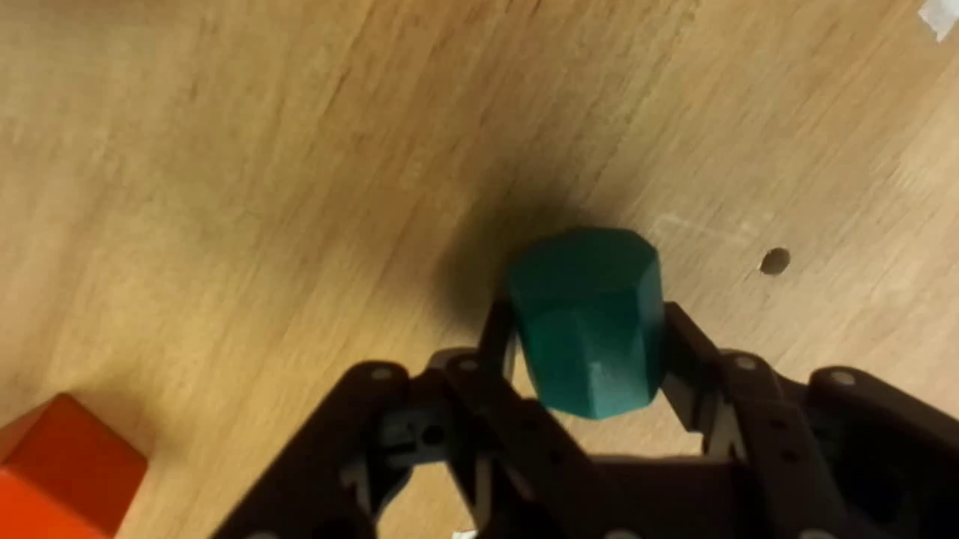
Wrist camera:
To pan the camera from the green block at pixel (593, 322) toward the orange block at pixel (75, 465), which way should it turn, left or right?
left
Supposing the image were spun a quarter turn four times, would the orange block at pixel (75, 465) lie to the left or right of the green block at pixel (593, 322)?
left
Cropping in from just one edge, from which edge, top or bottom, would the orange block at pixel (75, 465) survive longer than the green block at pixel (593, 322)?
top
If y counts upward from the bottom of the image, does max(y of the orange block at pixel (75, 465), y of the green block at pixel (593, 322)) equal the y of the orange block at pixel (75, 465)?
no
